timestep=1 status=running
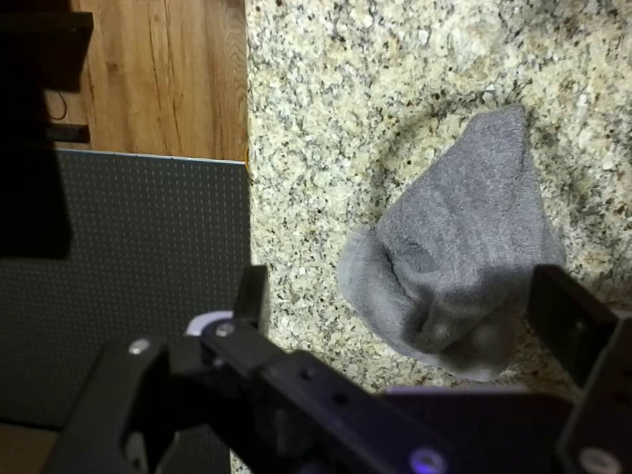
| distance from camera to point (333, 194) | 55.1 centimeters |
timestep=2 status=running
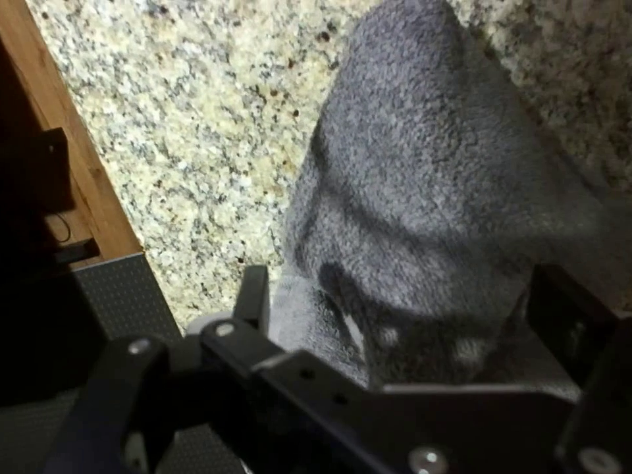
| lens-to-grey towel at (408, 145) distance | 19.2 centimeters |
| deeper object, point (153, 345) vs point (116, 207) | point (116, 207) |
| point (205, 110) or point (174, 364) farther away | point (205, 110) |
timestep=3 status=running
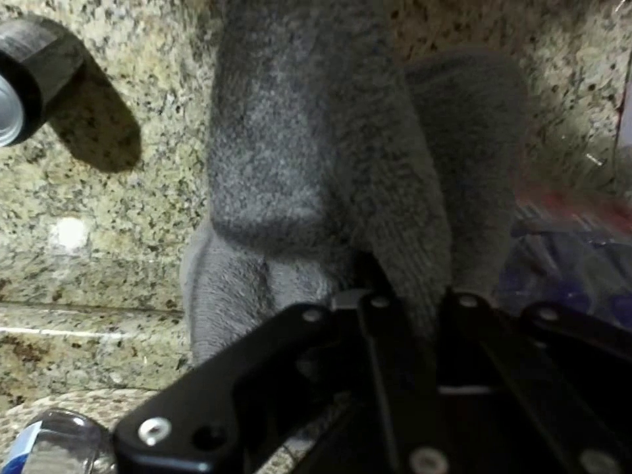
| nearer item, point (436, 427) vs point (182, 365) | point (436, 427) |
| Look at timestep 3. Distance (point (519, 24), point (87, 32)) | 36.0 centimeters |
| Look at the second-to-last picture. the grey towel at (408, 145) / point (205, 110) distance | 20.0 centimeters |
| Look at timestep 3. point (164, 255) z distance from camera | 50.6 centimeters |
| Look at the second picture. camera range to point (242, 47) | 32.5 centimeters |
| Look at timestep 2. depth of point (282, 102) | 33.5 centimeters |
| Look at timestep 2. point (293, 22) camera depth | 31.4 centimeters |
